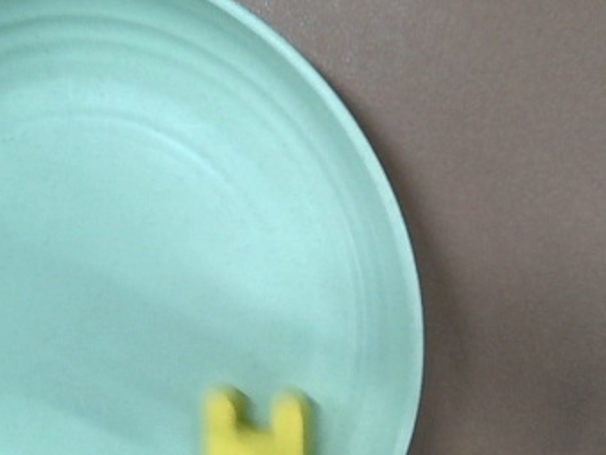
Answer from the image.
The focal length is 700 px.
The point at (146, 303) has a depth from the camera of 0.205 m.
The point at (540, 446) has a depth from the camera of 0.193 m.
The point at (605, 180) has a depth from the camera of 0.183 m.
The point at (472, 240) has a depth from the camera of 0.190 m.
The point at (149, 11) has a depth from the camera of 0.187 m.
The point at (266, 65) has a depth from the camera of 0.180 m.
